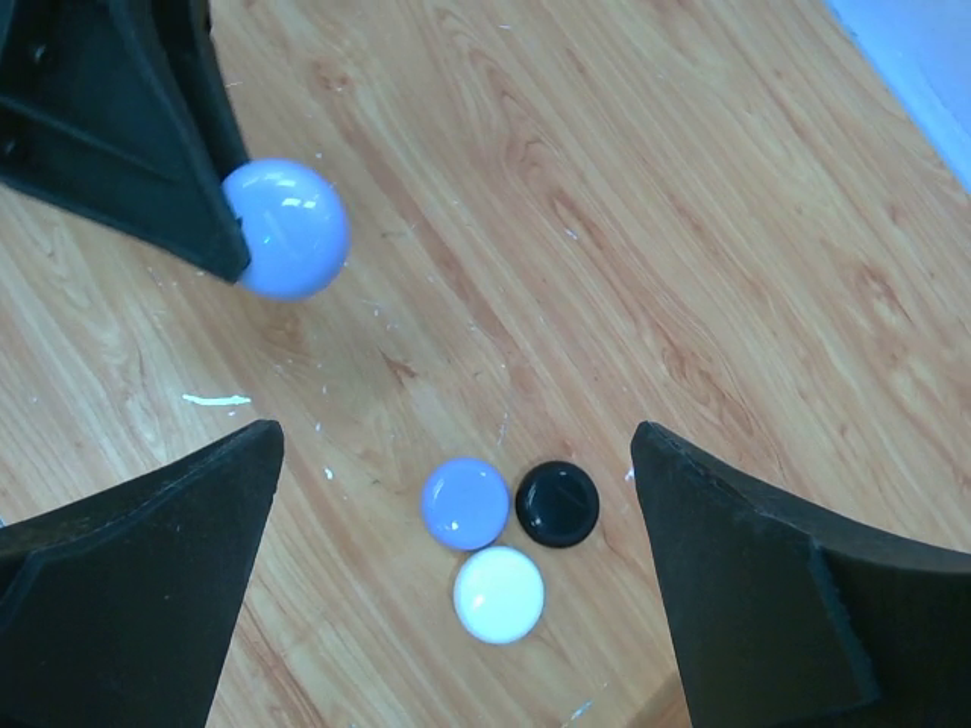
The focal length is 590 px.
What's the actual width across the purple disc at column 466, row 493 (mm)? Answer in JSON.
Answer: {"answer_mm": 47}
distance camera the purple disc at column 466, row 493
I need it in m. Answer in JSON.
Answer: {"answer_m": 0.318}
